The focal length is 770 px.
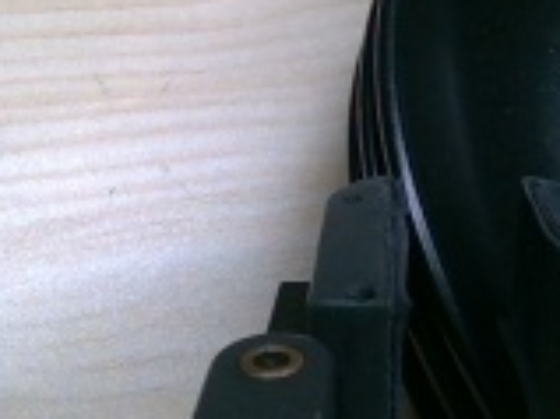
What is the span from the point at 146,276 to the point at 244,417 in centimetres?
8.2

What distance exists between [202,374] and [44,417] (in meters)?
0.026

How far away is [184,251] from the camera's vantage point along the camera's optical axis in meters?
0.149

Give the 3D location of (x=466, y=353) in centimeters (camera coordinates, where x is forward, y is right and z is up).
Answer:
(9.3, 2.3, -1.8)

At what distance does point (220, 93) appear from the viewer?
169 mm

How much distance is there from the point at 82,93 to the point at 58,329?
0.051m

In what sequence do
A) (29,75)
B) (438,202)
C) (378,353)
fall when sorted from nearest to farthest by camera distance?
1. (378,353)
2. (438,202)
3. (29,75)

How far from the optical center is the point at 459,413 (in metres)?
0.094

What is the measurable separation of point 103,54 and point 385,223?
9.7 cm

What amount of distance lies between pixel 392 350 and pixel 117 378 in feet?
0.231

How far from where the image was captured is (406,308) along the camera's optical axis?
81mm

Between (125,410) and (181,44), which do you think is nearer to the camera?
(125,410)

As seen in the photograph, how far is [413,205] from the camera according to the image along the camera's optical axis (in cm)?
10.4

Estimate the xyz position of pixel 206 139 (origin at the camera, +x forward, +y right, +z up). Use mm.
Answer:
(162, -15, 15)

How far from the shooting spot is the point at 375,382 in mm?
77

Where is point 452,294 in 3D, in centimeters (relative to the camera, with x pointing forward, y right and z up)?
(9.6, 2.2, -1.1)

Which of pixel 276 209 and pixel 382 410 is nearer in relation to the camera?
pixel 382 410

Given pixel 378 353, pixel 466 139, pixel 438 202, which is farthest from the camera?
pixel 466 139

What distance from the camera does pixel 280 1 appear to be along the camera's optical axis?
0.186 m

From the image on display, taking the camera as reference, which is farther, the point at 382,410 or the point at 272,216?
the point at 272,216

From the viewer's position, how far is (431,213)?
0.353 feet

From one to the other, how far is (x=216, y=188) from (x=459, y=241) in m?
0.061

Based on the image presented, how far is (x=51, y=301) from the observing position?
0.139 m
